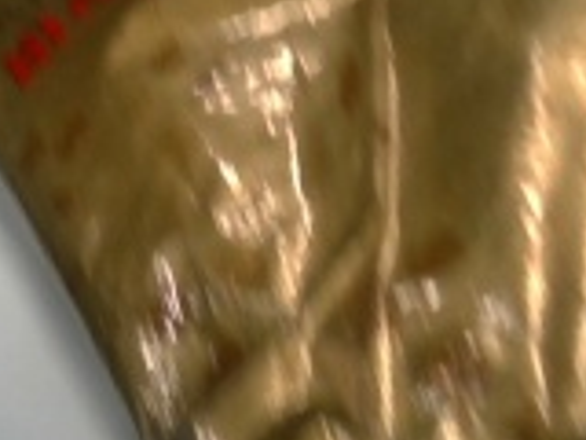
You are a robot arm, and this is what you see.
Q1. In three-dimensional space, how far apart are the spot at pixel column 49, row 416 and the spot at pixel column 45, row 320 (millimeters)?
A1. Around 17 millimetres.

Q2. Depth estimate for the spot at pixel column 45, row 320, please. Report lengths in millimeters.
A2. 138 millimetres from the camera.

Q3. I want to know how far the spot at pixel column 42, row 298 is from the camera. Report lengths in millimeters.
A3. It's about 140 millimetres away.

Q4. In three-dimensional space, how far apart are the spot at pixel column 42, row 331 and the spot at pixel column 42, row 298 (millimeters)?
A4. Just about 6 millimetres.

